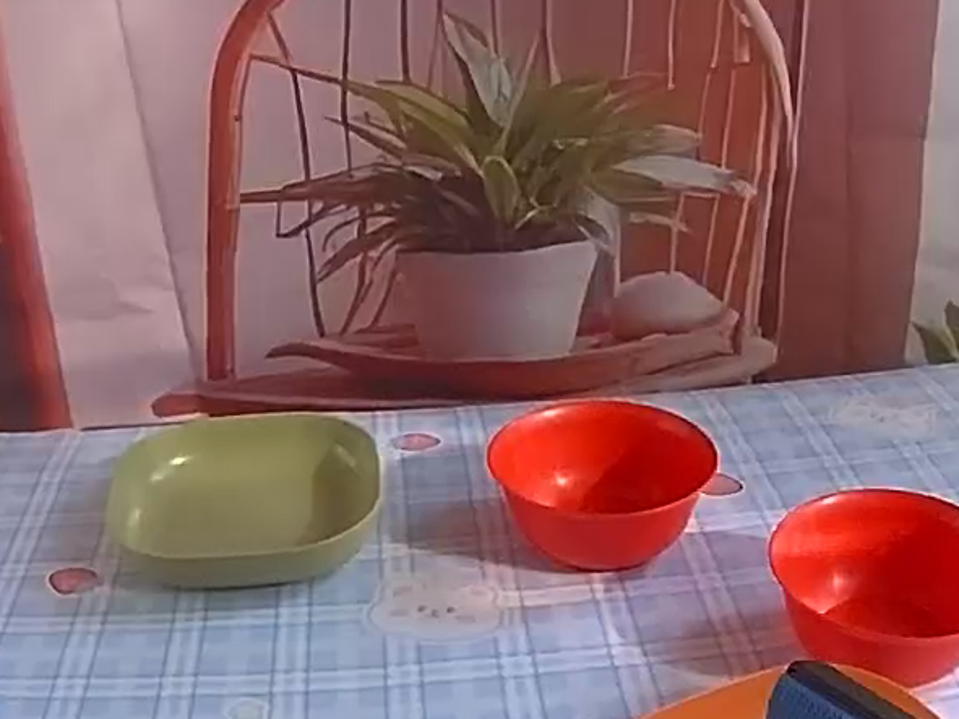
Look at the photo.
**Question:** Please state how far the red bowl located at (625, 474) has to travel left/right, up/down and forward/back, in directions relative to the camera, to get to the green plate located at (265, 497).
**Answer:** 8.0 inches to the left, 0.6 inches down, 1.6 inches forward

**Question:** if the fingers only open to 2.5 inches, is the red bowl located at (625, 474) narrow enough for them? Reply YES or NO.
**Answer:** NO

